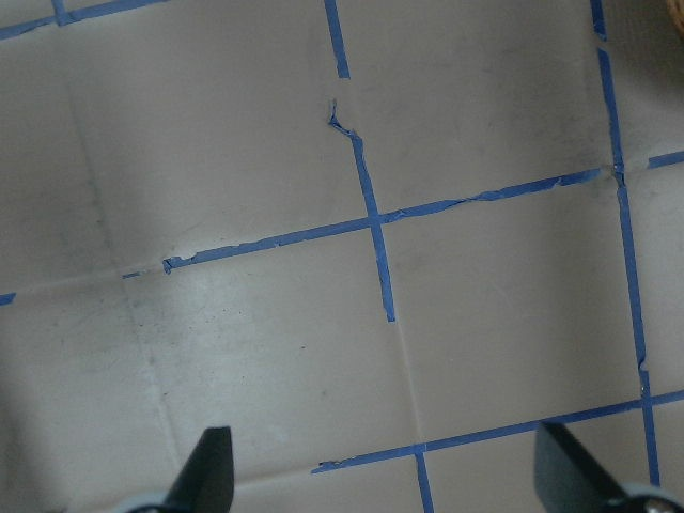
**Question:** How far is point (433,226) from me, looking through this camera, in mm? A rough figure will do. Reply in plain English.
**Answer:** Maybe 473 mm.

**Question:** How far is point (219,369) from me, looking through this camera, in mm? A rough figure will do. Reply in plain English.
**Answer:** Maybe 492 mm.

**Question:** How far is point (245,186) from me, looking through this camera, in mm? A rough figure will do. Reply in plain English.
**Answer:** Maybe 466 mm.

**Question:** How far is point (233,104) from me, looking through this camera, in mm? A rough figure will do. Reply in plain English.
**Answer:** Maybe 455 mm.

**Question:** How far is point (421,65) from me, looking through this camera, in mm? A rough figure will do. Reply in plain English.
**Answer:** Maybe 452 mm.

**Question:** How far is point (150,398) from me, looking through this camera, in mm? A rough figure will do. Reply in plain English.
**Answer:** Maybe 496 mm.

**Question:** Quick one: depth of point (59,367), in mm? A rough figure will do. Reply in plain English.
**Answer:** Somewhere near 490 mm.

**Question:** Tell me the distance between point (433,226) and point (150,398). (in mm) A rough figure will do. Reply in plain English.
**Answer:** Looks like 330 mm.

